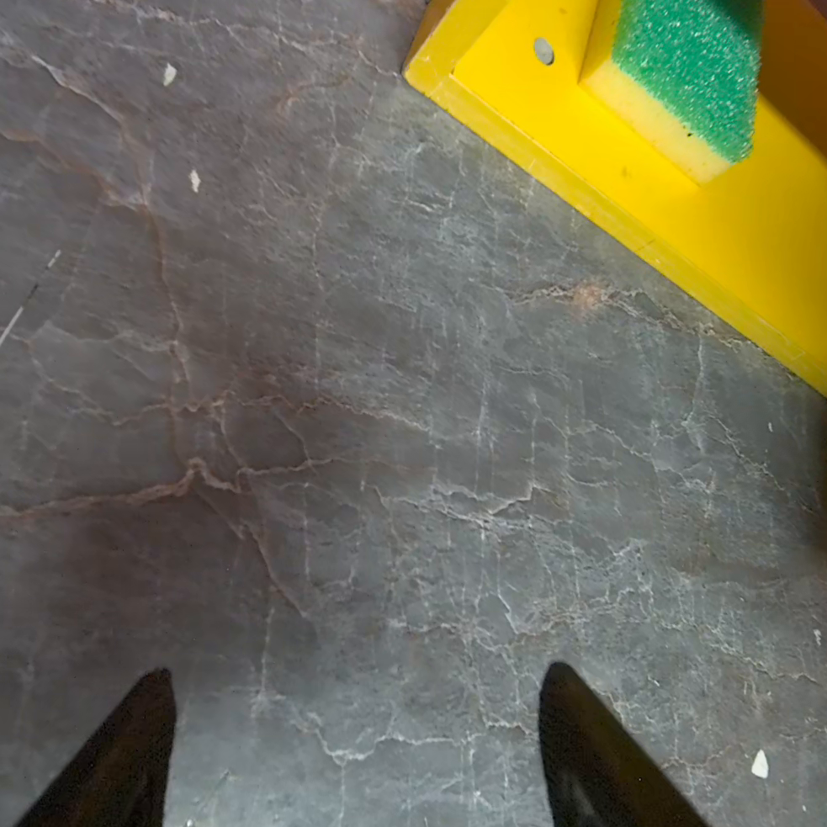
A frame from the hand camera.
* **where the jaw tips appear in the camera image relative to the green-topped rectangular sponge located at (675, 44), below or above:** below
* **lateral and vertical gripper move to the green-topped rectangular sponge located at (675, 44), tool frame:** right by 12 cm, up by 10 cm
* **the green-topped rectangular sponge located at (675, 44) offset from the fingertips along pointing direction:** 17 cm
